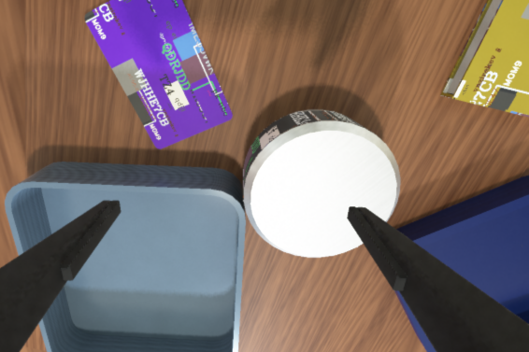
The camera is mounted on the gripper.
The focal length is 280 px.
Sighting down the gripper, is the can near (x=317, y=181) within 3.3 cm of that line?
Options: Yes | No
No
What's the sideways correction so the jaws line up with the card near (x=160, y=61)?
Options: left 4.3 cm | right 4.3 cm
left 4.3 cm
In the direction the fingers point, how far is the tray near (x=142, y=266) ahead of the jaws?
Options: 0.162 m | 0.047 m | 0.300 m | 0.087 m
0.087 m
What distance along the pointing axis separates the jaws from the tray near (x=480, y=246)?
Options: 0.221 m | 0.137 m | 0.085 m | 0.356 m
0.085 m
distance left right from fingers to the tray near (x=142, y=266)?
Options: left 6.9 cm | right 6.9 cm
left 6.9 cm
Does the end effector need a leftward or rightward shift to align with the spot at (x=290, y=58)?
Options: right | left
right
